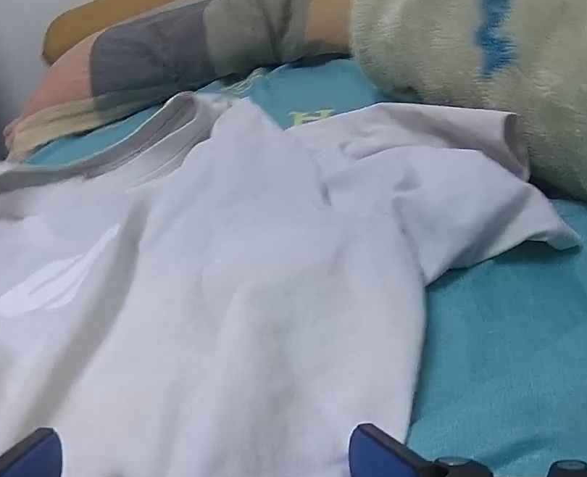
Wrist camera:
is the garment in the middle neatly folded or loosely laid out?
It's loosely laid out, with wrinkles and raised folds.
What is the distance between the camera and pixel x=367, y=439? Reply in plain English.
Around 12.4 cm.
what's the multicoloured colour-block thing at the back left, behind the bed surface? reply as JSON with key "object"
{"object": "pillow"}
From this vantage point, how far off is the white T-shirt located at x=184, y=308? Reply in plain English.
The camera is 24.2 cm from the white T-shirt located at x=184, y=308.
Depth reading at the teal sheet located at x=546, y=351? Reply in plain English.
Somewhere near 19.7 cm.
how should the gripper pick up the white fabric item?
Pinch a raised fold or a free edge of the cloth and lift slowly, taking care not to grab the bedding underneath.
